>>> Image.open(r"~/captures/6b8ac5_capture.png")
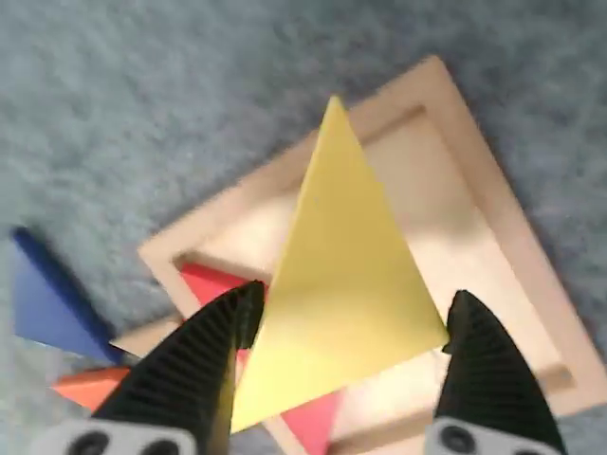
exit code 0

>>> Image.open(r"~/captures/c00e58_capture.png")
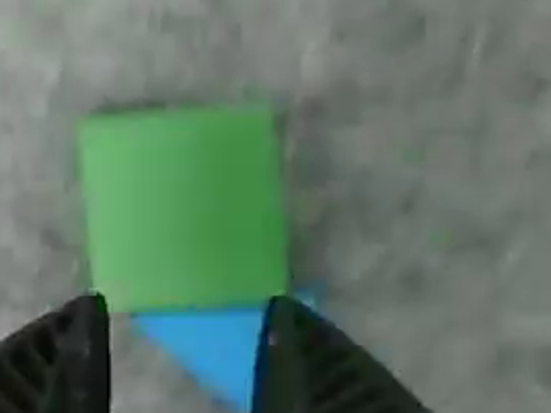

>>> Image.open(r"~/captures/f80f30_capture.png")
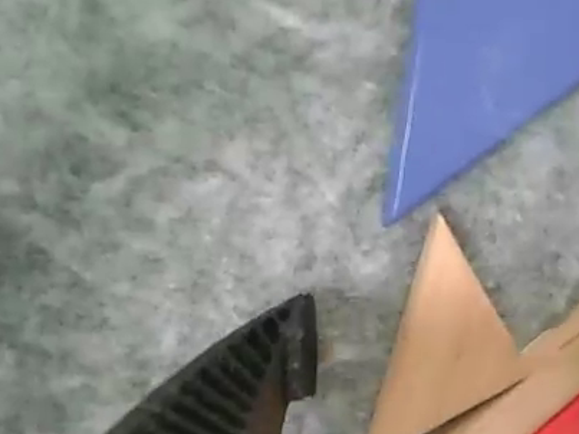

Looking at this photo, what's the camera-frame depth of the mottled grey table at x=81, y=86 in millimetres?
approx. 111 millimeters
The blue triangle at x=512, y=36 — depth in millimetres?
approx. 98 millimeters
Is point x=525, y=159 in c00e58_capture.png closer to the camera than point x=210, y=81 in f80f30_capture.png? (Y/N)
N
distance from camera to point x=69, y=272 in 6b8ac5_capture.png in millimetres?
approx. 180 millimeters
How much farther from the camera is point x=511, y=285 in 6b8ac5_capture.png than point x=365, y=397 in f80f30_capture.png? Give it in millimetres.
20 millimeters
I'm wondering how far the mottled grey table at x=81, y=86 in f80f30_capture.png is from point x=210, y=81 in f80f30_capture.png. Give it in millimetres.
approx. 21 millimeters
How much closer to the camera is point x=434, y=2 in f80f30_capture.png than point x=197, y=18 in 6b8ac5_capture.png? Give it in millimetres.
39 millimeters
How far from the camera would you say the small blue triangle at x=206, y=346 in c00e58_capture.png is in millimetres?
approx. 172 millimeters
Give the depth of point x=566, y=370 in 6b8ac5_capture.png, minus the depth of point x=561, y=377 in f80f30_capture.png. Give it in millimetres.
32 millimeters
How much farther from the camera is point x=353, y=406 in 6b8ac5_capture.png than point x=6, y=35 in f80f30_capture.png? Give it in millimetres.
59 millimeters
